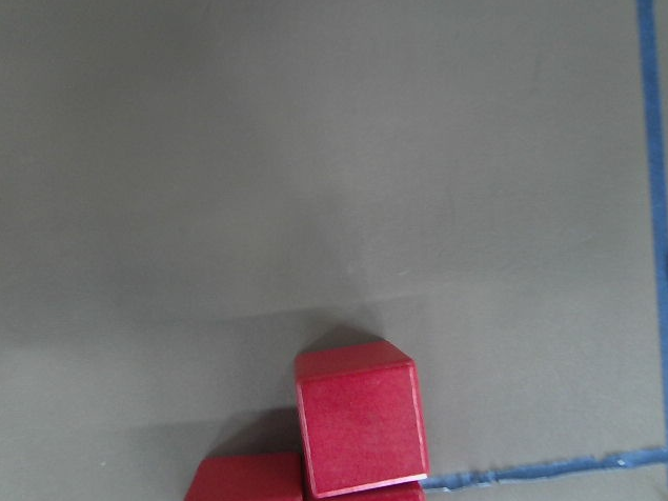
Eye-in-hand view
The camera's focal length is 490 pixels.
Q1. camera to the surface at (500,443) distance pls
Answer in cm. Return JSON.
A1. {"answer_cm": 26}

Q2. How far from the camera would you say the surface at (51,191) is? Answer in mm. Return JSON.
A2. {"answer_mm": 236}

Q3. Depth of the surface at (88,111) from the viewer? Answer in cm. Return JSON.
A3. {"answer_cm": 24}

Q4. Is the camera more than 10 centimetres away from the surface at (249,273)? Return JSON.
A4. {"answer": true}

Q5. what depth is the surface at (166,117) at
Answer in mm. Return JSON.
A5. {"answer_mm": 242}

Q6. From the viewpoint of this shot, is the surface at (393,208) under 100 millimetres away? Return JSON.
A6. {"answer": false}

